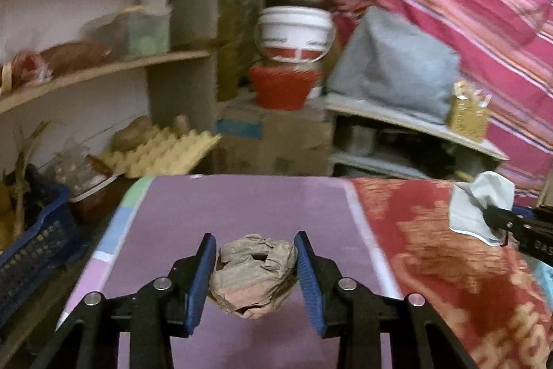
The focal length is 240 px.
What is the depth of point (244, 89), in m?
0.988
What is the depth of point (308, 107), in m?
0.768
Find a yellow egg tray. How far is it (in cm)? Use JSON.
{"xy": [160, 157], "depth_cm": 59.4}
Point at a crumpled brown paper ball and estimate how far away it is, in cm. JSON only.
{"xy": [254, 276], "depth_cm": 10.0}
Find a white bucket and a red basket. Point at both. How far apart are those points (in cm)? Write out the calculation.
White bucket: pixel (294, 33), depth ~ 75.7 cm
Red basket: pixel (285, 85), depth ~ 67.7 cm
Offset in the image plane ~ 26.0 cm
Depth offset = 75.7 - 67.7 = 8.0 cm
Straight-line distance = sqrt(offset in the image plane**2 + depth offset**2) = sqrt(26.0**2 + 8.0**2) = 27.2 cm
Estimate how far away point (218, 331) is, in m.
0.191
